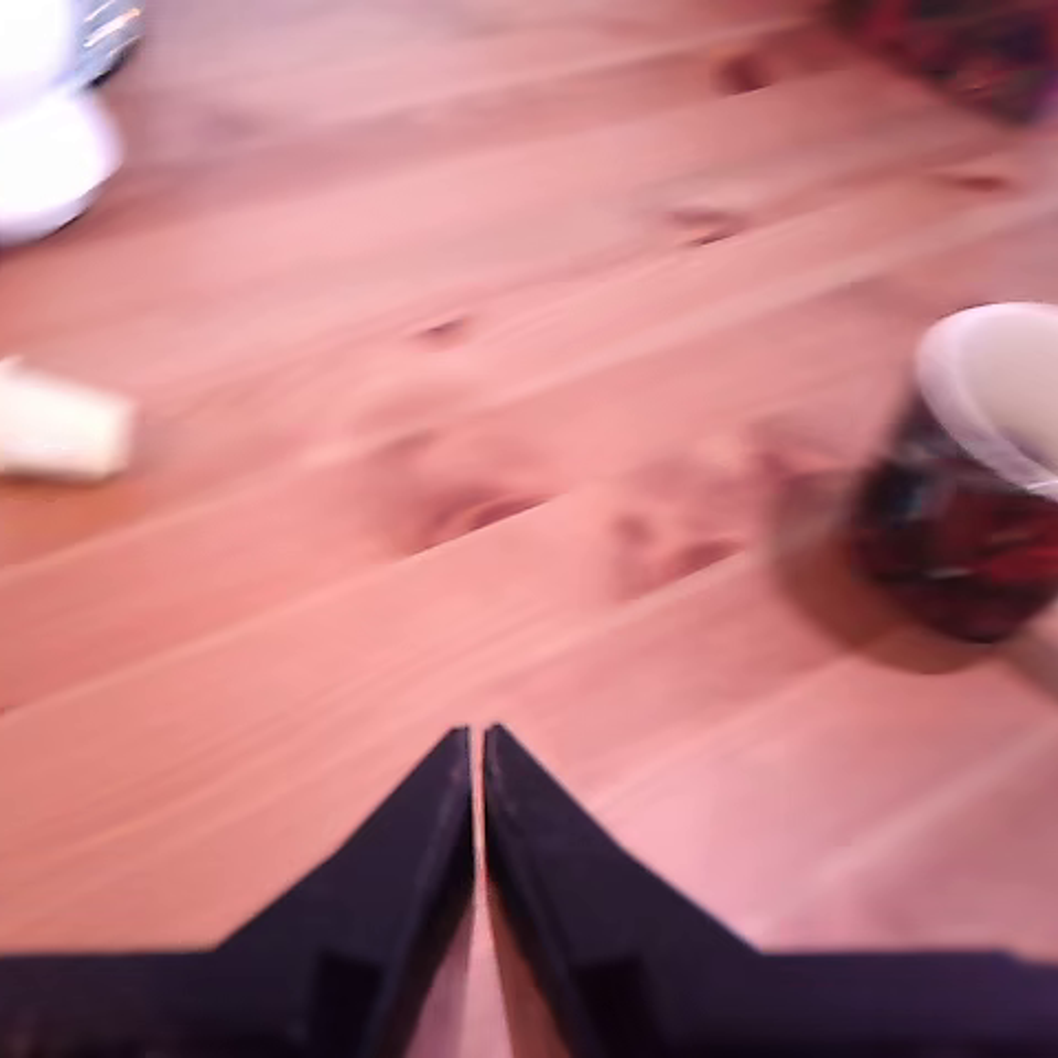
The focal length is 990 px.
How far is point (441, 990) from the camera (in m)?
0.091
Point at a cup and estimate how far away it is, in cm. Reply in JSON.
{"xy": [992, 505], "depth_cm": 27.8}
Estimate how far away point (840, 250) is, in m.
0.449
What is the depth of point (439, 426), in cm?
35.9
